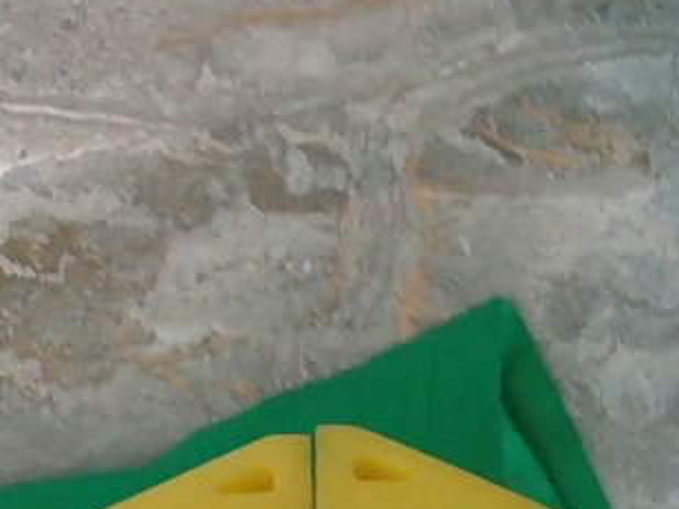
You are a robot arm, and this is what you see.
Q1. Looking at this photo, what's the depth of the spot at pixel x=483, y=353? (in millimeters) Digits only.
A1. 193

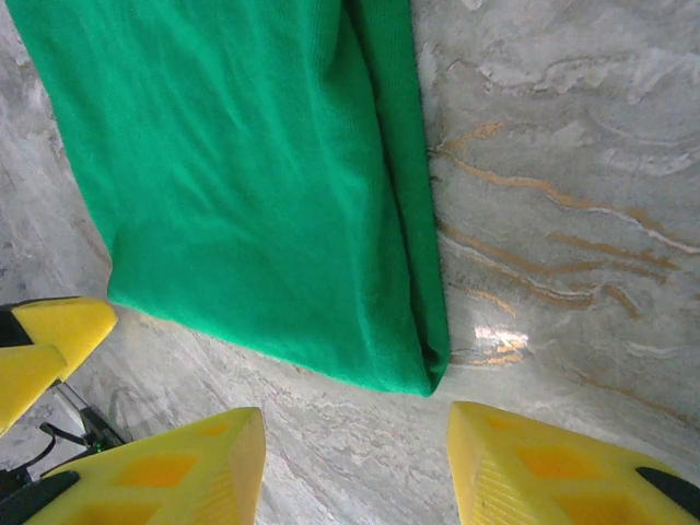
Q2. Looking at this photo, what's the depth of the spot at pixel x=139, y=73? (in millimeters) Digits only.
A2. 165

